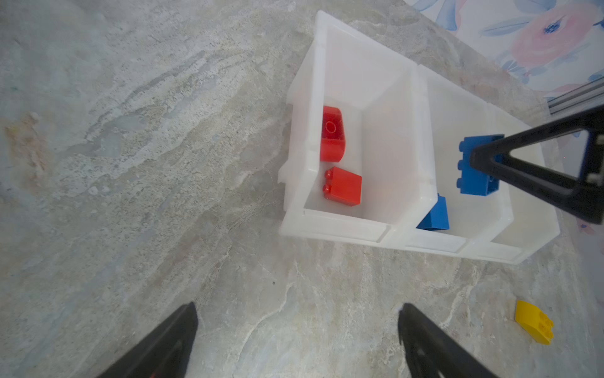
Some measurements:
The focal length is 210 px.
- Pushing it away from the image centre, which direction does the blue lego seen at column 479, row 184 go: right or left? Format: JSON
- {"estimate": "right"}
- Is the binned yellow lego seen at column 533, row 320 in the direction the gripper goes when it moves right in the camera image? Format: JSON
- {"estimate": "yes"}
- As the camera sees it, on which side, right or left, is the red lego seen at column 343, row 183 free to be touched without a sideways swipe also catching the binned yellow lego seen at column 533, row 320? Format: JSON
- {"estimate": "left"}
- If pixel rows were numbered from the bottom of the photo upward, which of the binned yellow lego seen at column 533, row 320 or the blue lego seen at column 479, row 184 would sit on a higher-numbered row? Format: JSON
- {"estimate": "the blue lego"}
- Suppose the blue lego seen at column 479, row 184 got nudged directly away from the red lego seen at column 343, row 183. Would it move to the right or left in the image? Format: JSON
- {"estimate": "right"}
